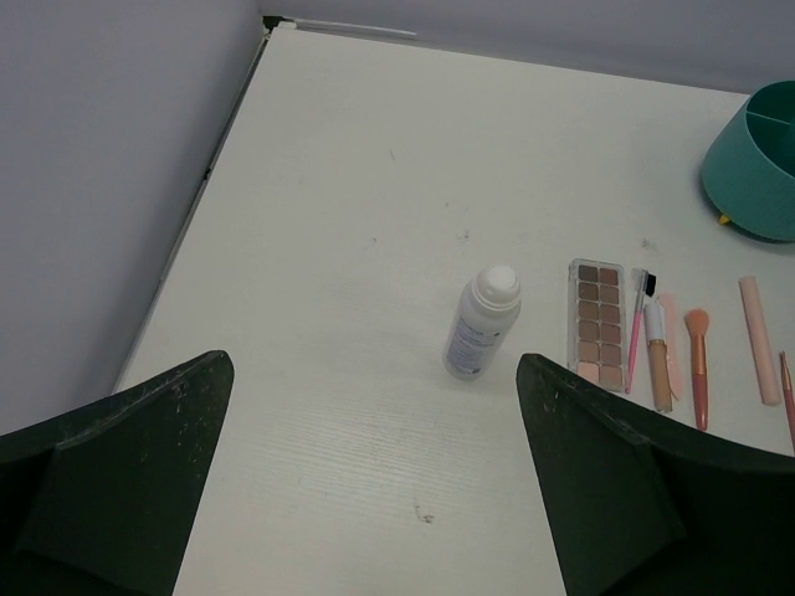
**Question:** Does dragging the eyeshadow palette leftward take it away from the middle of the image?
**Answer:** no

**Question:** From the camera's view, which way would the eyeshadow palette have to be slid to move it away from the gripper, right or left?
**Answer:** right

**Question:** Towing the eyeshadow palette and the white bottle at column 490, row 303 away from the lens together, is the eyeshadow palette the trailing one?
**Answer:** no

